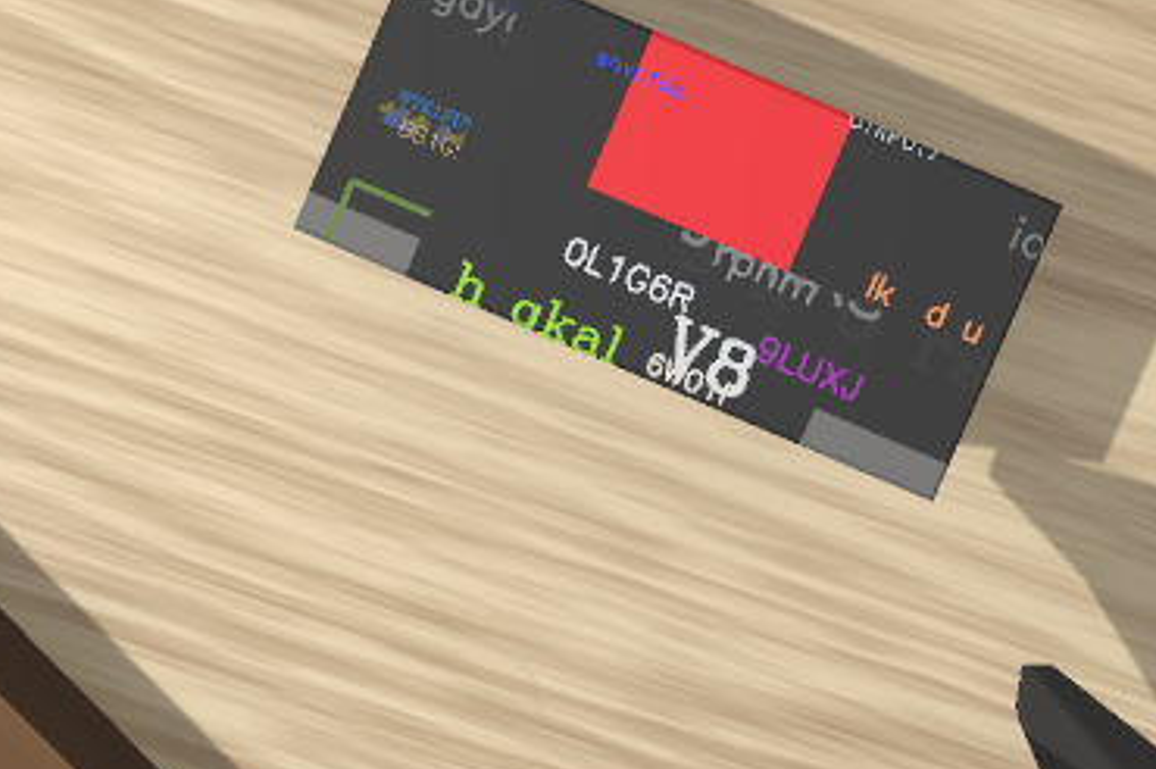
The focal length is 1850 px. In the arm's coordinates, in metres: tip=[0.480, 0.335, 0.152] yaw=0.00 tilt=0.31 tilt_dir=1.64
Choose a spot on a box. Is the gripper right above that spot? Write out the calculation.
Box: pixel (676, 217)
Where the gripper would land: (428, 351)
Error right in the image: about 0.031 m
Error up in the image: about 0.026 m
Image right, in the arm's axes = (cos(yaw), sin(yaw)) = (cos(0.00), sin(0.00)) = (1.000, 0.000)
Image up, in the arm's axes = (-sin(yaw), cos(yaw)) = (0.000, 1.000)
Move = error right * image right + error up * image up = 0.031 * (1.000, 0.000) + 0.026 * (0.000, 1.000) = (0.031, 0.026) m
Target = tip + move = (0.480, 0.335) + (0.031, 0.026) = (0.511, 0.361) m
Distance to move = sqrt(0.031^2 + 0.026^2) = 0.040 m
Lined up (within 0.02 m)? 0.040 >= 0.02, so no
